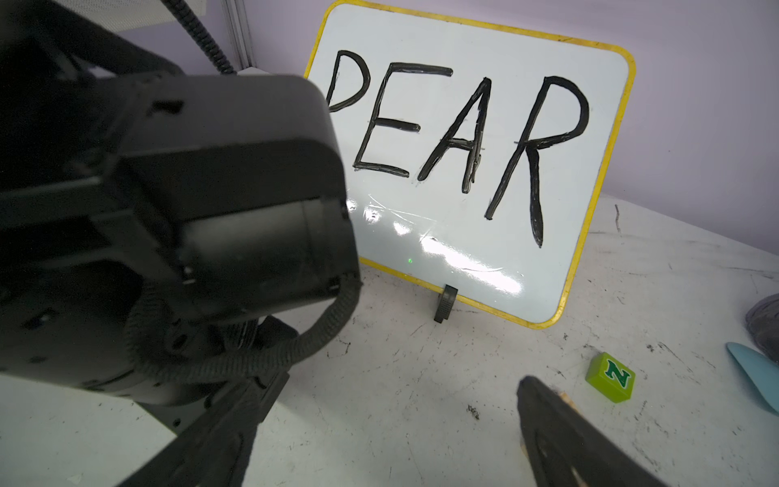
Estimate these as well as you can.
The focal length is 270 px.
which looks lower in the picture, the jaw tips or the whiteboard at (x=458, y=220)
The jaw tips
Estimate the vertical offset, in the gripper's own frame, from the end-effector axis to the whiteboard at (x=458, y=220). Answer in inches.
1.1in down
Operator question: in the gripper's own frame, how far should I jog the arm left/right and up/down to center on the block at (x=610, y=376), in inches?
8.4in to the right, 5.4in down
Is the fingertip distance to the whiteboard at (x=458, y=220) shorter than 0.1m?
No
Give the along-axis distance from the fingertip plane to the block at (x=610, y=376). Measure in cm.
11.6cm
